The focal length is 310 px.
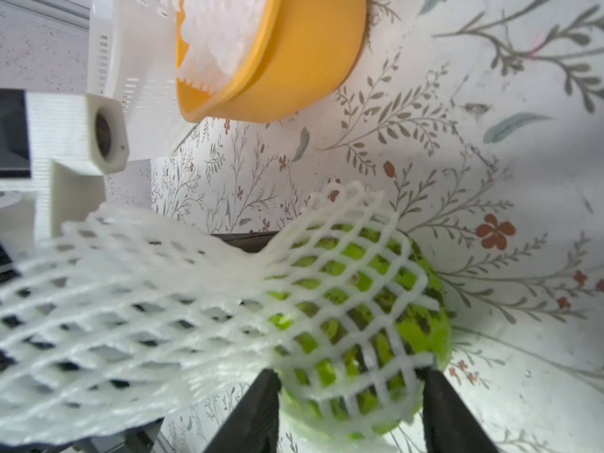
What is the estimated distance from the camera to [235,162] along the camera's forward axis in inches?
13.26

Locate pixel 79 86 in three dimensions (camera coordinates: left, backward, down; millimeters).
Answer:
(445, -708, -270)

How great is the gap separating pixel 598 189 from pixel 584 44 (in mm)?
47

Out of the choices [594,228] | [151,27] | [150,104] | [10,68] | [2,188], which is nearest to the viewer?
[594,228]

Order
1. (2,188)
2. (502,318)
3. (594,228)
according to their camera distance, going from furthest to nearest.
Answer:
(2,188) > (502,318) > (594,228)

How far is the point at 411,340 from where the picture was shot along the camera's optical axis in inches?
3.95

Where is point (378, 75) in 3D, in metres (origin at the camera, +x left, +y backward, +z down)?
(-0.044, -0.170, -0.080)

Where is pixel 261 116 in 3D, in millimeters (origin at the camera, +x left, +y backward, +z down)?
(28, -236, -76)

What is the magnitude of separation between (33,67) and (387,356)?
84.5 centimetres

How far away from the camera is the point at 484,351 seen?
121 millimetres

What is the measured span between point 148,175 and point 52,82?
0.738 ft

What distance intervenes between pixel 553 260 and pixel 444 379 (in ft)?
0.19

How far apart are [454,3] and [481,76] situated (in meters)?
0.04

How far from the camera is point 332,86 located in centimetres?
19.1

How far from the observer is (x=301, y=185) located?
234mm

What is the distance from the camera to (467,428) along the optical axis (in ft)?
0.22

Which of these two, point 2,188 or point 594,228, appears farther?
point 2,188

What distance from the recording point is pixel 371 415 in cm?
9.4

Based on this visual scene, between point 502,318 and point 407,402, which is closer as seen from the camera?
point 407,402

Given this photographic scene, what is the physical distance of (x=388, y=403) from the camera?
93 mm

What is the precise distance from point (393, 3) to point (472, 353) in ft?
0.56

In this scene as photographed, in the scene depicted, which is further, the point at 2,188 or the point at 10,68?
the point at 10,68

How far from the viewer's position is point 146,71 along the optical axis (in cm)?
26.9
